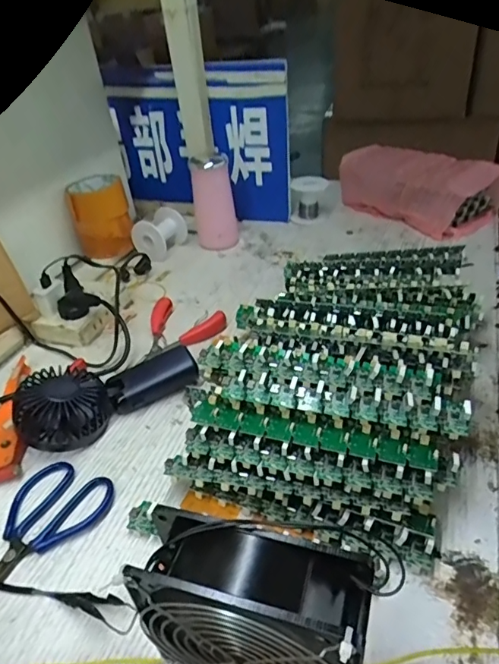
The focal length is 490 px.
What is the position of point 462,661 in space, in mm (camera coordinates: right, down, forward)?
(132, 204, 301)

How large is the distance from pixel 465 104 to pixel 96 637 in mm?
1180

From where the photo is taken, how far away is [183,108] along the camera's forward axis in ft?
2.37

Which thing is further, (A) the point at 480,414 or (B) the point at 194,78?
(B) the point at 194,78

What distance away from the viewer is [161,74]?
74.4cm

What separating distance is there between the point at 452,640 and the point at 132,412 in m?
0.33

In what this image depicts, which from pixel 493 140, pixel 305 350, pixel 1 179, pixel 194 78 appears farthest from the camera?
pixel 493 140

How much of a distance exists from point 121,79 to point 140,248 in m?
0.27

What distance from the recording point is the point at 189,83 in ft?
2.29

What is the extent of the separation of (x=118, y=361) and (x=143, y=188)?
1.393 feet

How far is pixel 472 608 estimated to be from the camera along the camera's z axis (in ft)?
1.06

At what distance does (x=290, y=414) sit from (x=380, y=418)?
0.07 meters

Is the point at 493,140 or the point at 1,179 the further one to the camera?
the point at 493,140

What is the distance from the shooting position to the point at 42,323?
0.60 meters

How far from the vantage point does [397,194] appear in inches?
29.39

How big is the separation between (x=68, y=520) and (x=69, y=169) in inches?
23.42

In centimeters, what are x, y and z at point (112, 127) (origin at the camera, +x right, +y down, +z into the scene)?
(-22.3, -33.1, 79.7)

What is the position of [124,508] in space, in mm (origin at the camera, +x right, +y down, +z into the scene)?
(-105, 148, 411)

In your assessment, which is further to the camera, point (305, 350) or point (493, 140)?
point (493, 140)

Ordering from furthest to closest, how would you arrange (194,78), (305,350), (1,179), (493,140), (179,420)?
(493,140) → (1,179) → (194,78) → (179,420) → (305,350)

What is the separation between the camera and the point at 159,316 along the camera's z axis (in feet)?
2.00

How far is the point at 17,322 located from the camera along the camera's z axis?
0.59 m

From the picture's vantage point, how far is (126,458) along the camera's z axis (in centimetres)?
45.4
